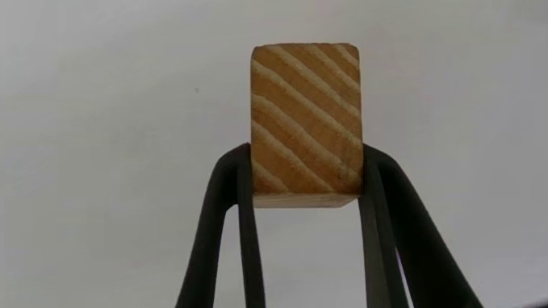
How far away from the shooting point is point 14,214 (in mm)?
323

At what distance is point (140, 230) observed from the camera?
0.32m

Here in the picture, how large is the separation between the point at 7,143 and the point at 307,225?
7.23 inches

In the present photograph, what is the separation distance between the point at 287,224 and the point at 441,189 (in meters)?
0.09

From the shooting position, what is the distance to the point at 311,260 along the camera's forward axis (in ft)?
1.07

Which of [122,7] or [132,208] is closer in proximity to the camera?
[122,7]

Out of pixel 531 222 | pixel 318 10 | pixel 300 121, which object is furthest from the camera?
pixel 531 222

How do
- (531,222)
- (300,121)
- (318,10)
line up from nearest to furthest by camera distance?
(300,121), (318,10), (531,222)

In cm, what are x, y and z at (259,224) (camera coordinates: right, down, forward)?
(-0.9, 4.3, 31.7)

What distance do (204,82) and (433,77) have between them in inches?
4.77

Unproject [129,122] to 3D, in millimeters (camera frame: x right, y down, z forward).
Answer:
(-81, -18, 294)

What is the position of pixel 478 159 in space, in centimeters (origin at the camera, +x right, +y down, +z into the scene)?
(11.5, 0.3, 29.3)

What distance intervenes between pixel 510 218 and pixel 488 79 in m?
0.09

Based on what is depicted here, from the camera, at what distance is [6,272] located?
1.122 ft

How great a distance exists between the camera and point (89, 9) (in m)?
0.27

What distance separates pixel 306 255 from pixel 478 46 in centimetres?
15.6

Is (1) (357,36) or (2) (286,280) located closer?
(1) (357,36)

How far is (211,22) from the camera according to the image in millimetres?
270

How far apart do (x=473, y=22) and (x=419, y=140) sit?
0.07 m

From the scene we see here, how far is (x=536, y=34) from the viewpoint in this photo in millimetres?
264

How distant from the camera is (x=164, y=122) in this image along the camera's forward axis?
0.962 feet

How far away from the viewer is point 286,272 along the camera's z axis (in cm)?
33.1
